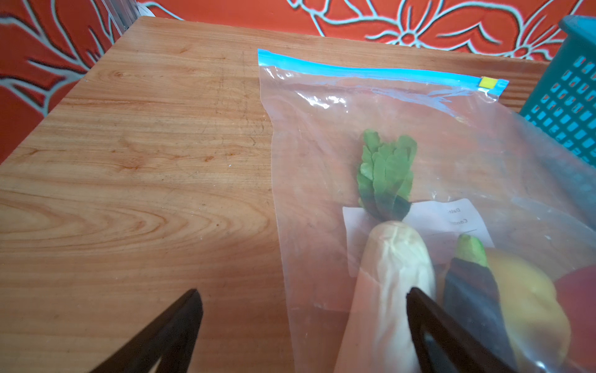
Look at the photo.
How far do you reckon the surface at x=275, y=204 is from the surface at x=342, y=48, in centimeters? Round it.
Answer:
Straight line: 29 cm.
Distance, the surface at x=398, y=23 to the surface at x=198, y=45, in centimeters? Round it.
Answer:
About 35 cm, straight-line.
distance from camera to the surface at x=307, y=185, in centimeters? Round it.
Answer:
It's about 21 cm away.
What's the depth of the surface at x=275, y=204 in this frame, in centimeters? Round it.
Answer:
I'd say 19 cm.
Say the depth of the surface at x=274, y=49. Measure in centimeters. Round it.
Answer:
Somewhere near 33 cm.
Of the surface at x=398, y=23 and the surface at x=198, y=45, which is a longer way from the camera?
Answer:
It's the surface at x=398, y=23.
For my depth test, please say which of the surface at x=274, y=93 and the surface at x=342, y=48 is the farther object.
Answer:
The surface at x=342, y=48 is deeper.
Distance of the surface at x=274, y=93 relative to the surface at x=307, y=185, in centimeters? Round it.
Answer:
Looks like 14 cm.
